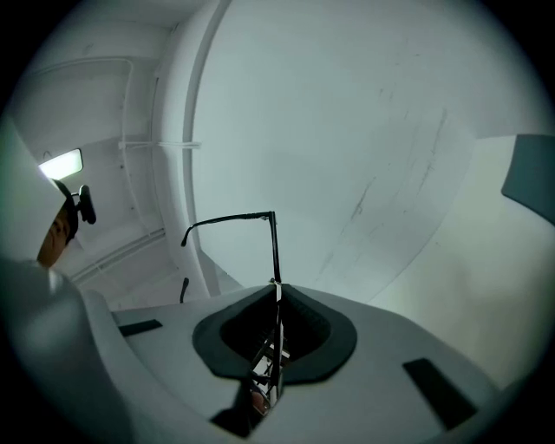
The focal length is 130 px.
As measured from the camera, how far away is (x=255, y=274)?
0.905m

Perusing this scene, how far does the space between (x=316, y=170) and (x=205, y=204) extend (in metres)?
0.836

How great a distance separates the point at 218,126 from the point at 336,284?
1.028m

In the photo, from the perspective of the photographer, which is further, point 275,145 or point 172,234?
point 172,234

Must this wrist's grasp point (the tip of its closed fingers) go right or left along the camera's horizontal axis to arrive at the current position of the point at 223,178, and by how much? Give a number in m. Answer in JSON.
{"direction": "left", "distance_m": 0.317}

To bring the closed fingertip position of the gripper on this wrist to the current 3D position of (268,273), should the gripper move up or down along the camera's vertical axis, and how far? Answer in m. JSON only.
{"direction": "down", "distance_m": 0.286}

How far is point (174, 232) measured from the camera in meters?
1.636

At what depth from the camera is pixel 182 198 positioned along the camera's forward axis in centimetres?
97.7

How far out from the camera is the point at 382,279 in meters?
0.435

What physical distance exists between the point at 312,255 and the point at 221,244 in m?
0.749

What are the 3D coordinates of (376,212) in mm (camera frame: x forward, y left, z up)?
(377, -325, 29)

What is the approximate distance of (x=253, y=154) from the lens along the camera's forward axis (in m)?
0.544

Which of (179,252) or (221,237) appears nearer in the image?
(221,237)

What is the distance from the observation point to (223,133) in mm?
585

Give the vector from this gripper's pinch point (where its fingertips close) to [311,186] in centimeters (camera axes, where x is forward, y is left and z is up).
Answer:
(36.2, -12.7, 18.1)

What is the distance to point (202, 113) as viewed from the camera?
608 mm

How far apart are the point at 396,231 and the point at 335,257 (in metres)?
0.262

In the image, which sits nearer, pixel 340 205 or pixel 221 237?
pixel 340 205

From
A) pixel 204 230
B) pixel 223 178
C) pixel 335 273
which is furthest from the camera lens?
pixel 204 230

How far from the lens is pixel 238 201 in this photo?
70.7cm

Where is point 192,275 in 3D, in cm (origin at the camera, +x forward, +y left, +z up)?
(201.7, 158.0, -97.7)

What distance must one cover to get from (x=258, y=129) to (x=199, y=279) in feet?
7.123

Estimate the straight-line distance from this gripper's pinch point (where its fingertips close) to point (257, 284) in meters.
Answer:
0.948

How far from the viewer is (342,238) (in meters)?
0.476

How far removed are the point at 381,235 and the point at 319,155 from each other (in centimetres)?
35.5

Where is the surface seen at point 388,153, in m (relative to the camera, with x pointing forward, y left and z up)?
(0.294, -0.325, 0.203)

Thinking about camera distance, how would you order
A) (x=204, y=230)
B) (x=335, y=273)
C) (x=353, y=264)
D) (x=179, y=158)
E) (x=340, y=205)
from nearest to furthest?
(x=340, y=205), (x=353, y=264), (x=335, y=273), (x=179, y=158), (x=204, y=230)
